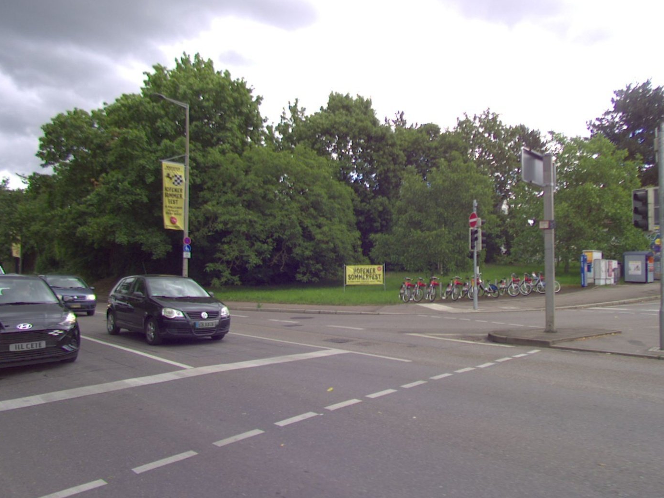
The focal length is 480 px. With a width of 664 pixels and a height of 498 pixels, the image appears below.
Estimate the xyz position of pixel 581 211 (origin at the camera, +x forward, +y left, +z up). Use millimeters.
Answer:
(34796, -18604, 2754)

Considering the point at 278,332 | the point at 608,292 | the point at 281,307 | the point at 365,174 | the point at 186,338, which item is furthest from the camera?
the point at 365,174

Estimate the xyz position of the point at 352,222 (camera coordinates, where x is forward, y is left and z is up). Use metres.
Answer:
(34.68, -1.52, 1.87)

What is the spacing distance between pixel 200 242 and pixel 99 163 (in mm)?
10455

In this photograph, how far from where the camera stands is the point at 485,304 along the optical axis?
19967 mm

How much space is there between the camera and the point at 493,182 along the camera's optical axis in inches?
1096

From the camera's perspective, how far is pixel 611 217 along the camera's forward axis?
3060 cm

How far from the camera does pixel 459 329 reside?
12.6 metres

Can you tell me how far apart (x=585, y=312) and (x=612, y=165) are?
2121cm

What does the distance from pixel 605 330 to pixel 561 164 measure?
24.6 meters

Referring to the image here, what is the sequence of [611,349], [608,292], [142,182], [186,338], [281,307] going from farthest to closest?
[142,182] > [608,292] > [281,307] > [186,338] > [611,349]

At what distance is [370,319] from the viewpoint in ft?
52.9

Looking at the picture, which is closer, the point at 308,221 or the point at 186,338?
the point at 186,338

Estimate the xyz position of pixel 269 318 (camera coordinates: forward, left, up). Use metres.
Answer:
(17.33, 2.23, -2.43)

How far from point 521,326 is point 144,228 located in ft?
79.3

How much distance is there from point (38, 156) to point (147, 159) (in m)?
14.9

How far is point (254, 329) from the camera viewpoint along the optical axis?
13.1 m

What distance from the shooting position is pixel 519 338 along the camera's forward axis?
10319 mm

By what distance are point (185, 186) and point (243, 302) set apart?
7997 mm

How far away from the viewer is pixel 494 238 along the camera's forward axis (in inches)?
1720

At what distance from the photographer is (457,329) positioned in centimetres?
1272

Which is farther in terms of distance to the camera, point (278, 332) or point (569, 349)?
point (278, 332)

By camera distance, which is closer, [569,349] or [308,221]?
[569,349]
